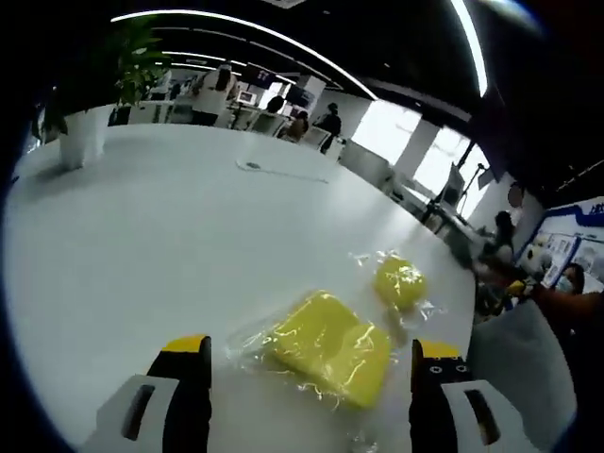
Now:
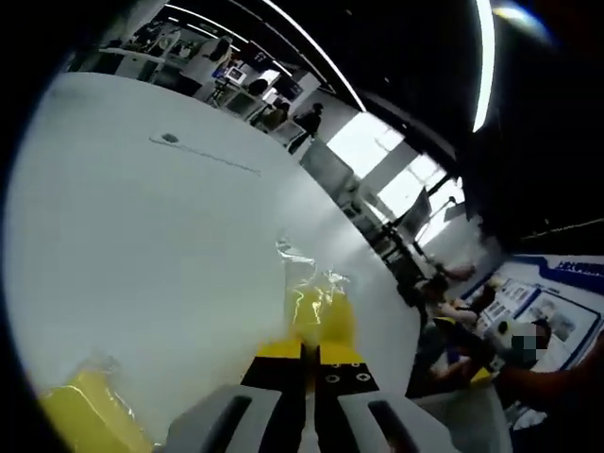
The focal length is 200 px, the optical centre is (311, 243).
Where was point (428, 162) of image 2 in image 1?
[451, 134]
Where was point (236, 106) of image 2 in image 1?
[260, 126]
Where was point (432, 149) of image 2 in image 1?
[450, 121]
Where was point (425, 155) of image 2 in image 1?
[445, 128]
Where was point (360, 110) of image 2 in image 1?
[373, 99]
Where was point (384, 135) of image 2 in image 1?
[402, 118]
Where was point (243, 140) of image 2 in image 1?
[296, 157]
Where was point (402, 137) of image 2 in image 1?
[419, 115]
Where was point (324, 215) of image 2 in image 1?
[379, 206]
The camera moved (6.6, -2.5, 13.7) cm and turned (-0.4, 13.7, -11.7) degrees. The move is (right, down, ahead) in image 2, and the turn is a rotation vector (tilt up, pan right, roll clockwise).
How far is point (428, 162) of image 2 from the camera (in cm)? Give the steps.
In image 1: (451, 134)
Lens distortion: too large to triangulate
Estimated depth ≈ 352.3 cm
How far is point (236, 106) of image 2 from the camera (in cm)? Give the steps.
In image 1: (260, 126)
Lens distortion: too large to triangulate
Estimated depth ≈ 177.3 cm
